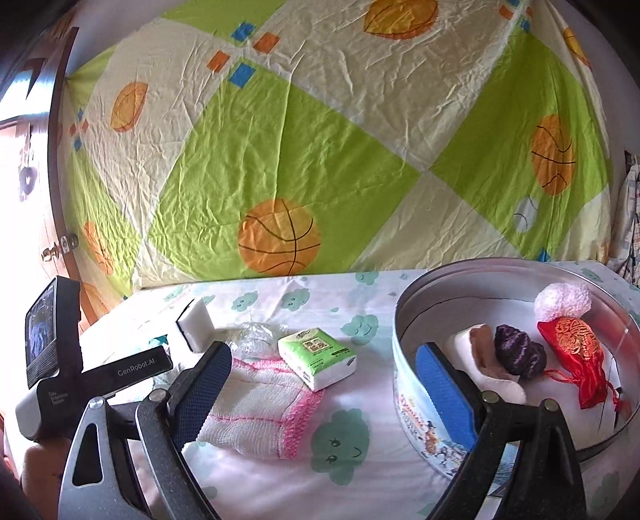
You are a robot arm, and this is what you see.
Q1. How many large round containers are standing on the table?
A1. Just one.

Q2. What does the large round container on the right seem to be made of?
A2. It seems to be made of metal.

Q3. i need the depth for the round tin at (x=416, y=404)
Reply in plain English.
A3. The depth is 128 millimeters.

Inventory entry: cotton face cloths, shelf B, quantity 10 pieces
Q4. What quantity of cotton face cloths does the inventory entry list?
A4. The entry lists 10 pieces.

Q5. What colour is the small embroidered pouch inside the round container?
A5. The pouch is red.

